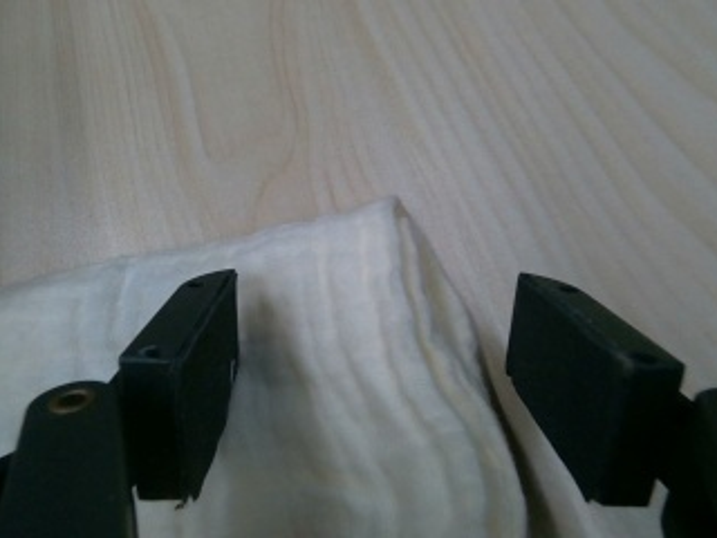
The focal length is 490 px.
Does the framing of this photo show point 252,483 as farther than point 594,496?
Yes

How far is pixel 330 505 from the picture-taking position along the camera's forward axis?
103mm

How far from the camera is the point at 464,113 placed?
0.14 meters

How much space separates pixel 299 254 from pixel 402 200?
3.1cm

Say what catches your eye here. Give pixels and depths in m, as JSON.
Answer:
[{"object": "cloth", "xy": [379, 258], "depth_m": 0.125}]

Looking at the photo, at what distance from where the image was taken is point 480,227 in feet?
0.42

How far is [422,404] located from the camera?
0.365 feet

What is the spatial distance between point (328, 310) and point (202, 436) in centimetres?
5.2

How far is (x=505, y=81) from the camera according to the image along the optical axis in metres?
0.15

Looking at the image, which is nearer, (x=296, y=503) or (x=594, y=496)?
(x=594, y=496)

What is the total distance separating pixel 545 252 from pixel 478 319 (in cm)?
2.6

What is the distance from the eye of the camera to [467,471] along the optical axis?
10.6 centimetres

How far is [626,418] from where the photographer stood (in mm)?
69

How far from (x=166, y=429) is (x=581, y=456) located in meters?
0.06

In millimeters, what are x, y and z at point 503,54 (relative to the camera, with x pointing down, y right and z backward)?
(-66, 44, -152)

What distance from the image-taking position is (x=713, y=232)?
129mm

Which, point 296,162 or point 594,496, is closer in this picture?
point 594,496

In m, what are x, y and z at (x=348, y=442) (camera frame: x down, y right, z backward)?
(0.039, -0.002, -0.108)
